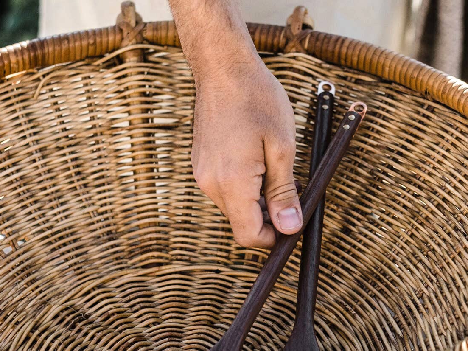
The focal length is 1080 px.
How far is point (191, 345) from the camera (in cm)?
89.4
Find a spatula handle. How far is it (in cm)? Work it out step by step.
Location: (291, 241)
Edge pixels: (232, 343), (360, 102)
Apparent size = sqrt((360 - 232)**2 + (343 - 102)**2) = 273 px
Physical size ~ 21.2 cm
Depth = focal length * physical size / apparent size = 1080 * 21.2 / 273 = 83.9 cm
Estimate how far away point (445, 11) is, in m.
1.049
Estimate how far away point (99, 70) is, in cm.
91.4
